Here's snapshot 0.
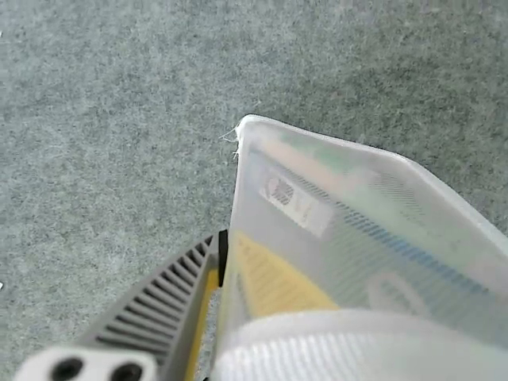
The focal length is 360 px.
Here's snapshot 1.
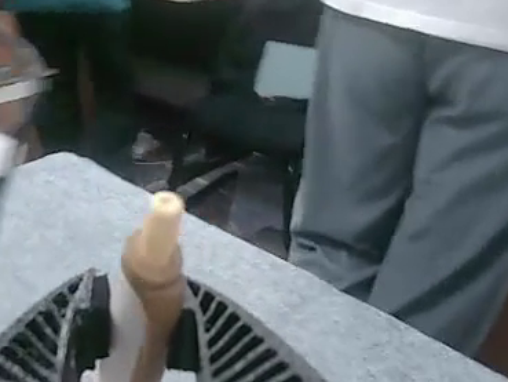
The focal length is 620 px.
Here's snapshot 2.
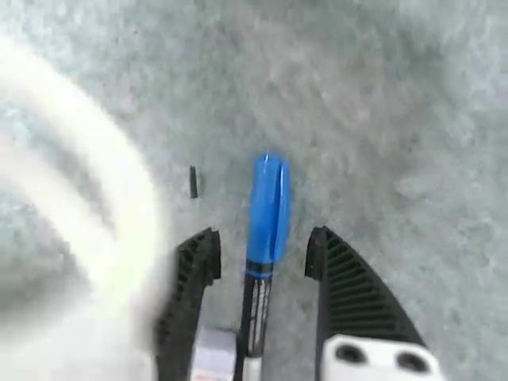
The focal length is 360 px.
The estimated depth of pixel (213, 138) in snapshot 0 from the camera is twenty-three centimetres.
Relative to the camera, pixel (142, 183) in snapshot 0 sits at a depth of twenty-three centimetres.
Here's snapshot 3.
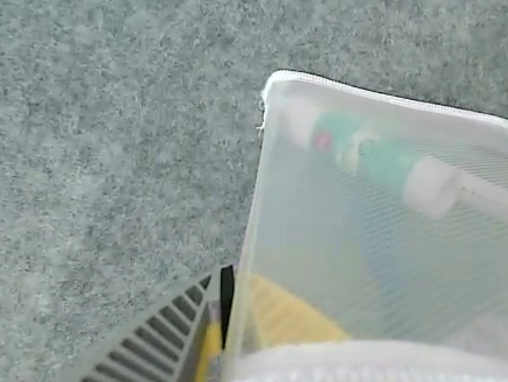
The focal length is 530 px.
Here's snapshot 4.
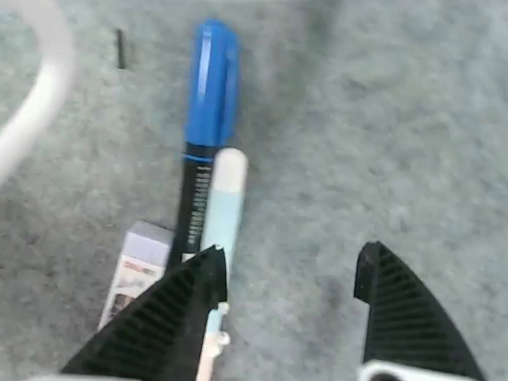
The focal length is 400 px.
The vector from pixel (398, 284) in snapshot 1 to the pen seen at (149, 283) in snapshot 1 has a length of seventy-one centimetres.
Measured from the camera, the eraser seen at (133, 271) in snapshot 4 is fourteen centimetres away.
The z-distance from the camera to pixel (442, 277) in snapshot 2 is fourteen centimetres.
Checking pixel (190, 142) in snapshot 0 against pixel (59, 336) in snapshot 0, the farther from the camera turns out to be pixel (59, 336) in snapshot 0.
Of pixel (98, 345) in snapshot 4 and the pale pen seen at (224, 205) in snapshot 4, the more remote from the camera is the pale pen seen at (224, 205) in snapshot 4.
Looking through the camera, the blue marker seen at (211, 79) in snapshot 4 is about thirteen centimetres away.
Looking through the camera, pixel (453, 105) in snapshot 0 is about twenty-two centimetres away.
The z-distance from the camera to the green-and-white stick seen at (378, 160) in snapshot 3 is nineteen centimetres.
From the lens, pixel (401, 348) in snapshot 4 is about nine centimetres away.
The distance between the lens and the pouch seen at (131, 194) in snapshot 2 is fourteen centimetres.
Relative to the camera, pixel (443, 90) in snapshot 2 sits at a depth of thirteen centimetres.
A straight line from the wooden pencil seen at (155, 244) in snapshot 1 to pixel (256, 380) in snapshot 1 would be three centimetres long.
